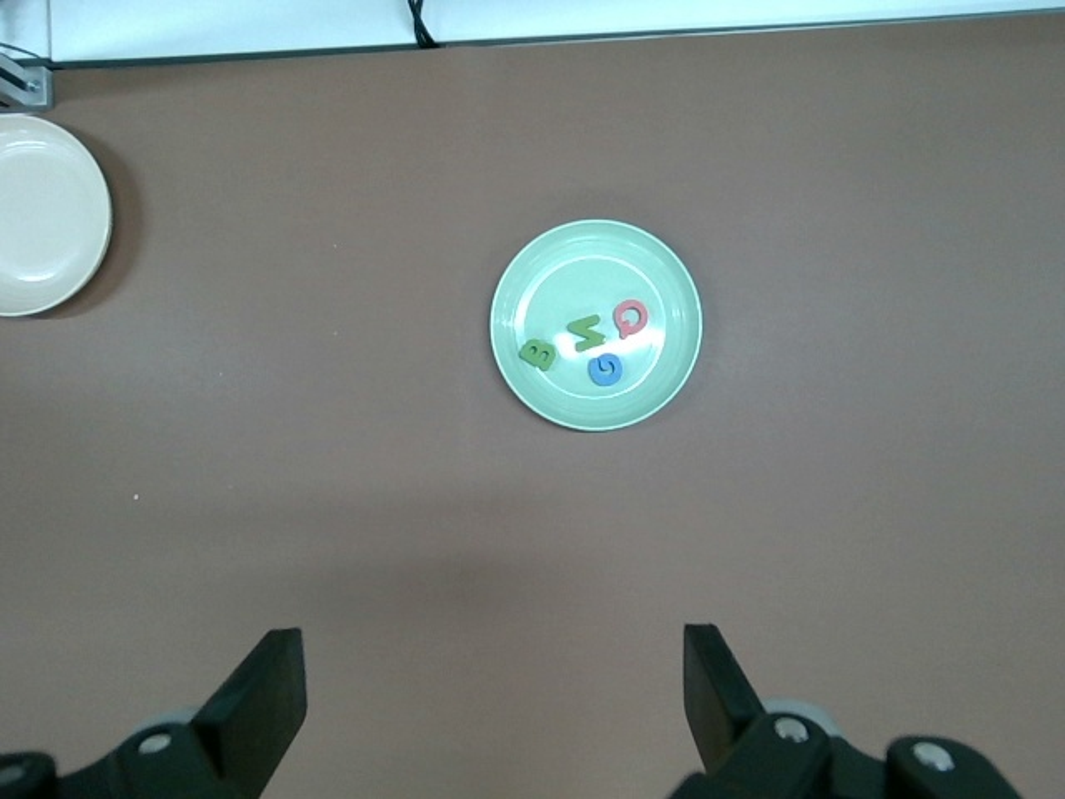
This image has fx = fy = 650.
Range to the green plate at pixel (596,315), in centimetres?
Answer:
roughly 62.2 centimetres
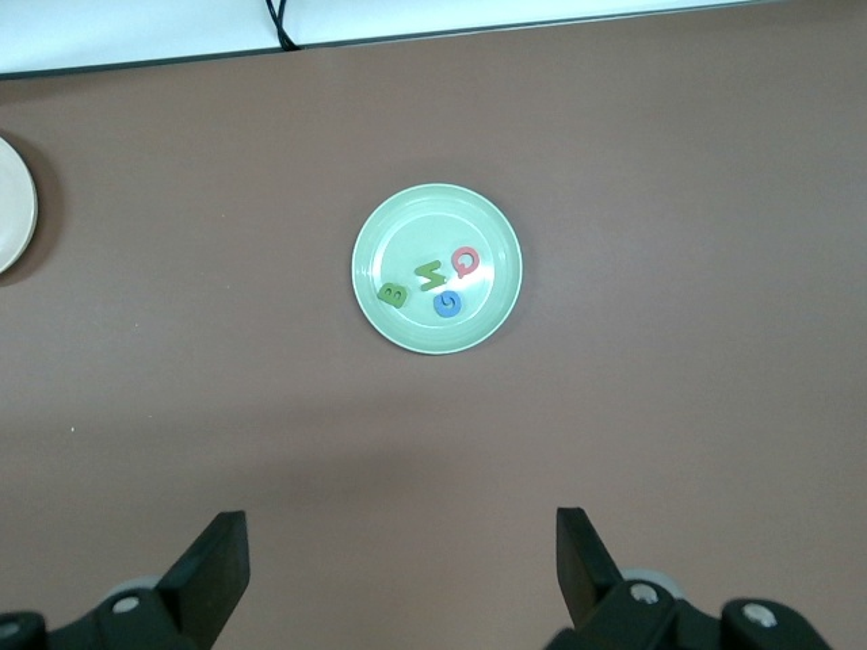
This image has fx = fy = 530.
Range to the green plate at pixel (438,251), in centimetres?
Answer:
roughly 62.7 centimetres
